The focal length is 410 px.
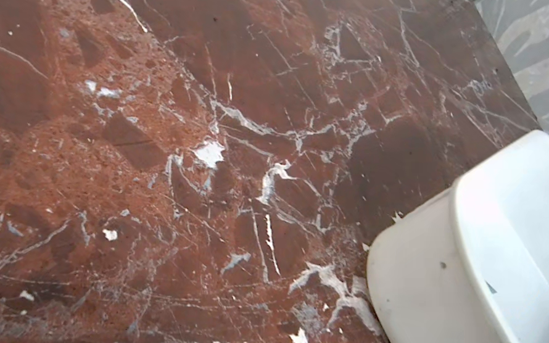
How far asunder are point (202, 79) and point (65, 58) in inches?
3.30

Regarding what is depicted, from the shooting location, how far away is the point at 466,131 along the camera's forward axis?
48.4cm

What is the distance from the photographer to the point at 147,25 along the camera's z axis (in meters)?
0.239

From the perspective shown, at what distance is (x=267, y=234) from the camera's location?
22.9cm

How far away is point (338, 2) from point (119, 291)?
352 millimetres

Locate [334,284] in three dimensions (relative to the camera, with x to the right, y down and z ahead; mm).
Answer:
(31, 60, 248)

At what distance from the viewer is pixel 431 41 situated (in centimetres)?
54.4

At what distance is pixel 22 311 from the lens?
12.8 cm

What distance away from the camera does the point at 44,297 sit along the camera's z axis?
136 millimetres

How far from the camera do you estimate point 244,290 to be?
0.202 m

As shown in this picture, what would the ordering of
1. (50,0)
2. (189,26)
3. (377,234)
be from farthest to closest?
(377,234), (189,26), (50,0)

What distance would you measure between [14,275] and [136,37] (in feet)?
0.476

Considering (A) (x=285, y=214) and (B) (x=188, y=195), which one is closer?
(B) (x=188, y=195)

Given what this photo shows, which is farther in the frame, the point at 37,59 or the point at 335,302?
the point at 335,302

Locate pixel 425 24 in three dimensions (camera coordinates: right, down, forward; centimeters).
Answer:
(16.3, -15.7, 55.6)

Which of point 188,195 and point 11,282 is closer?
point 11,282

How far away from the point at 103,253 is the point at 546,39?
77.0 centimetres

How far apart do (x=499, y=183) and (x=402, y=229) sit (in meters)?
0.169

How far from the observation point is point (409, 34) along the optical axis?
0.509m

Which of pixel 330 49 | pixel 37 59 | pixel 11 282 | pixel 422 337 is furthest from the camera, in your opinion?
pixel 330 49

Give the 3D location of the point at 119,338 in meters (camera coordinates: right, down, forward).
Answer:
(-0.060, 0.061, 0.149)

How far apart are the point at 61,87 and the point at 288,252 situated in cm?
14.2

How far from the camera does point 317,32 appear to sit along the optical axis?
374 mm
